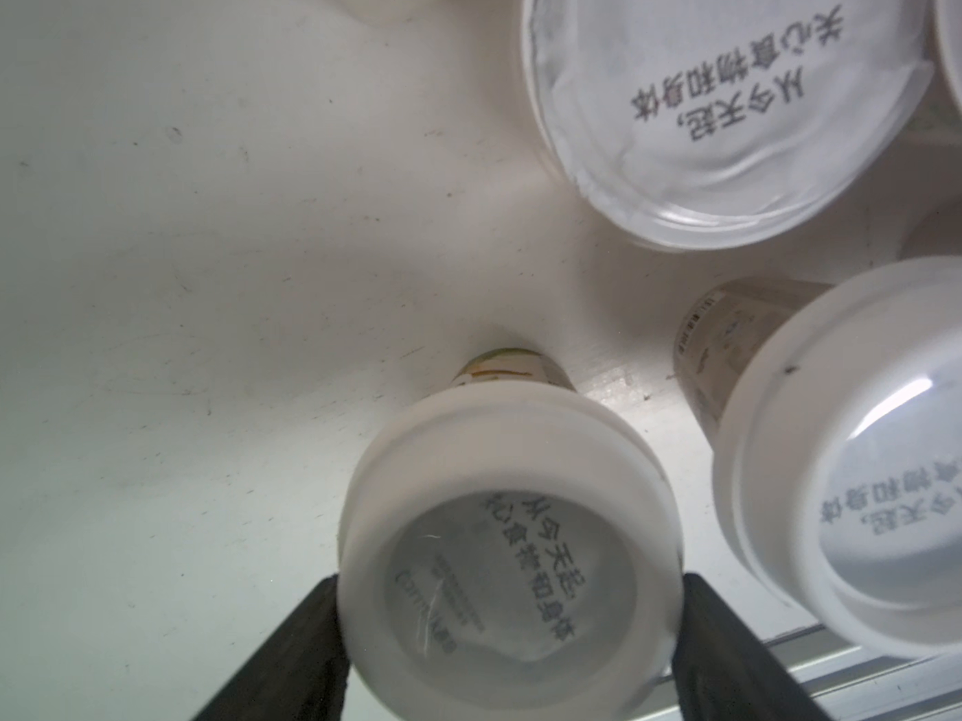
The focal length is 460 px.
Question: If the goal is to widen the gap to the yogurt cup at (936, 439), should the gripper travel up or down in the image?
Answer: Down

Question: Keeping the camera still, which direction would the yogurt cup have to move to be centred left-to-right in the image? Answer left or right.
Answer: Left

